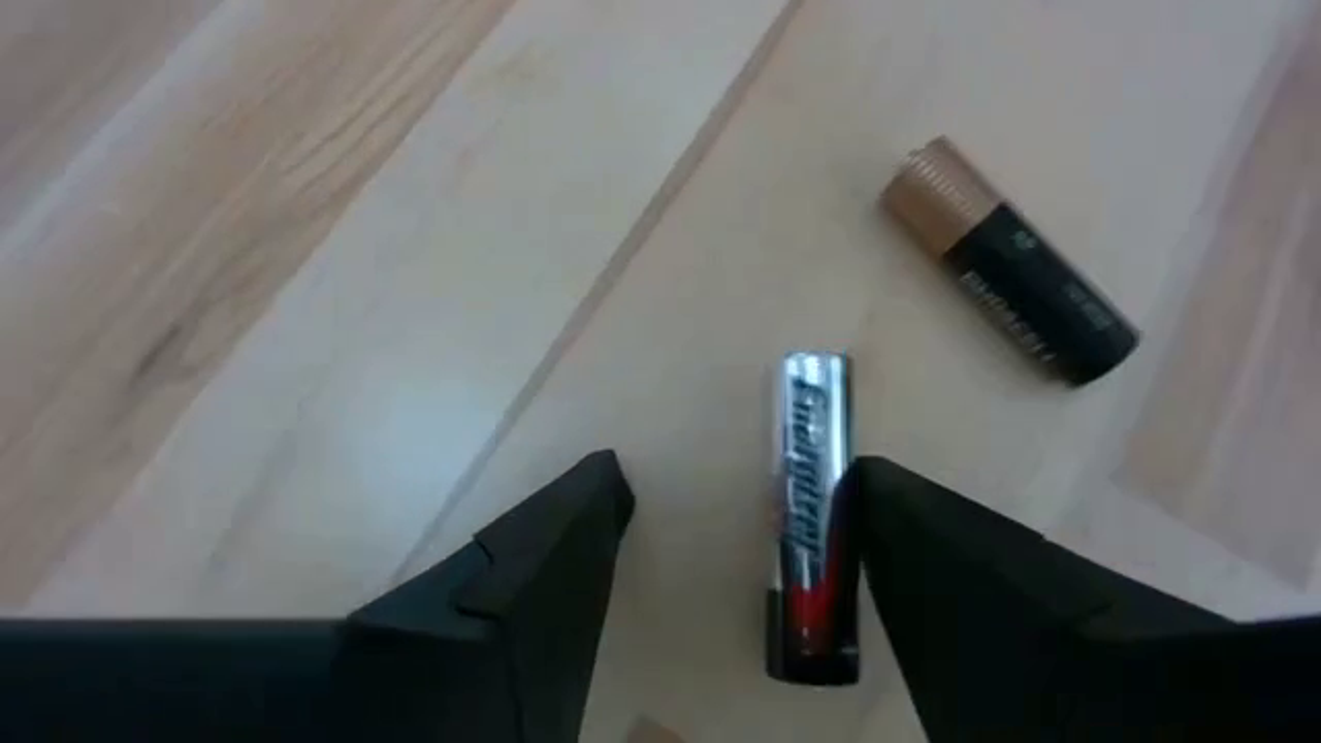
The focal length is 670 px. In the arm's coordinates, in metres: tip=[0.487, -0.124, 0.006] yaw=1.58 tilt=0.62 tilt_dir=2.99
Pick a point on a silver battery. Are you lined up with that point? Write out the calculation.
Silver battery: at (808, 506)
Spot straight below the gripper: (729, 494)
Offset right in the picture ≈ 0.010 m
Offset up in the picture ≈ -0.003 m
Picture right, in the arm's axes = (cos(yaw), sin(yaw)) = (cos(1.58), sin(1.58)) = (-0.009, 1.000)
Picture up, in the arm's axes = (-sin(yaw), cos(yaw)) = (-1.000, -0.009)
Move = offset right × picture right + offset up × picture up = 0.010 × (-0.009, 1.000) + (-0.003) × (-1.000, -0.009) = (0.003, 0.010) m
Target = tip + move = (0.487, -0.124) + (0.003, 0.010) = (0.490, -0.114) m
Length of the move = √(0.003² + 0.010²) = 0.010 m
Lined up (within 0.02 m)? 0.010 < 0.02, so yes
